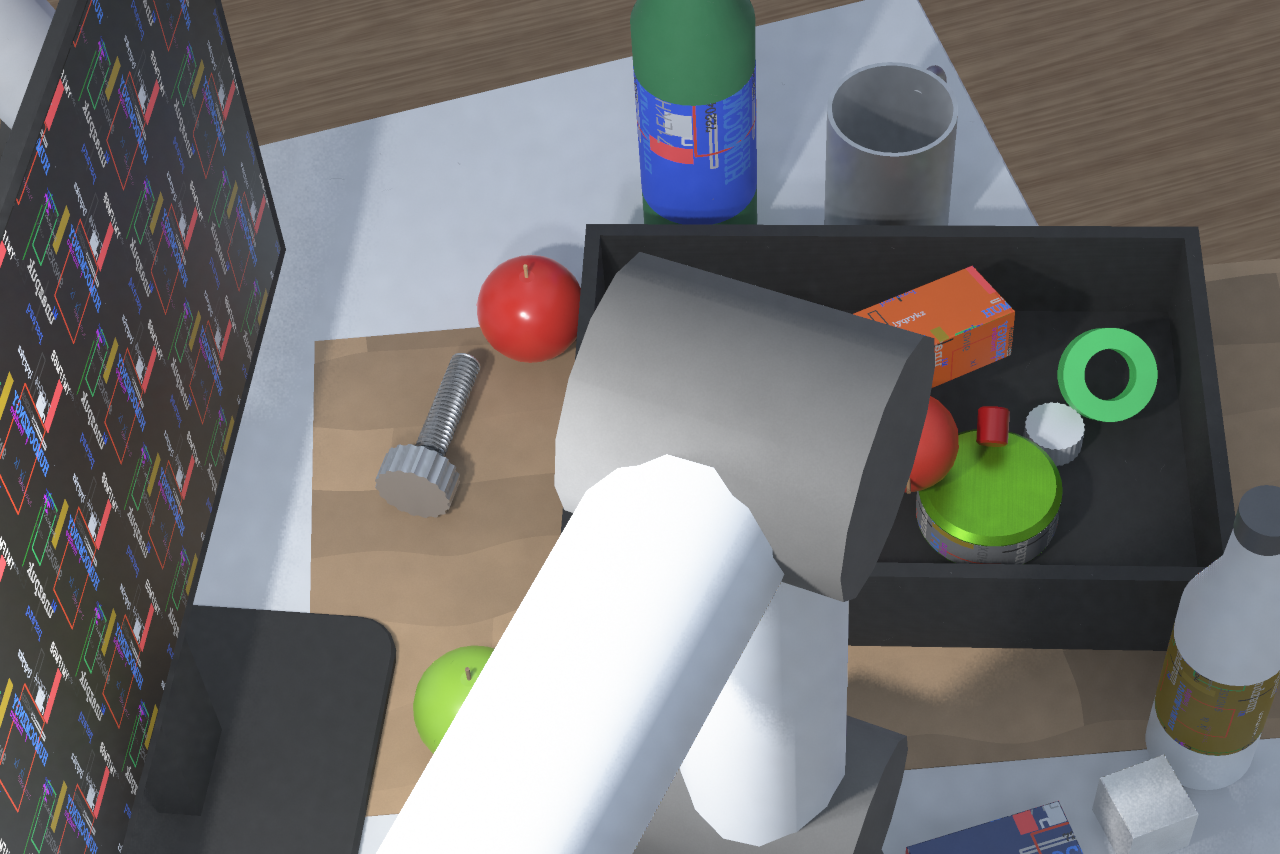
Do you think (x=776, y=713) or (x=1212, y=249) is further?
(x=1212, y=249)

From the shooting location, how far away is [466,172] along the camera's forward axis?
157.7cm

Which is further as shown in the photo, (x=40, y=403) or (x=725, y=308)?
(x=40, y=403)

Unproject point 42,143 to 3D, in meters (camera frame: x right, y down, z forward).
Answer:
(-0.249, -0.118, 0.955)

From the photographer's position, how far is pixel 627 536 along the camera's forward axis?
804 mm

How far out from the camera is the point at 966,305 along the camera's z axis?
1364 mm

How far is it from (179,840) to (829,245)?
0.53 meters

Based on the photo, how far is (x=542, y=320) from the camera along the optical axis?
1.43 metres

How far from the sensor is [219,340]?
122.7cm

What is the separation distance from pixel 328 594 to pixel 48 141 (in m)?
0.47

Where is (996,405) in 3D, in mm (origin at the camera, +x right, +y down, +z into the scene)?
(223, -13, 1432)

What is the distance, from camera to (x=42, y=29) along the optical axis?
50.77 inches

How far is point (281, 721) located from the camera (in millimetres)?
1314

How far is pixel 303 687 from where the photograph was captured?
4.353 feet

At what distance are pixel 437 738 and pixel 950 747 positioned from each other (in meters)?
0.29

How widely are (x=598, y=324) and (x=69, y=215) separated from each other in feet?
0.96

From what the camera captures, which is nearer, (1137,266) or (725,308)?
(725,308)
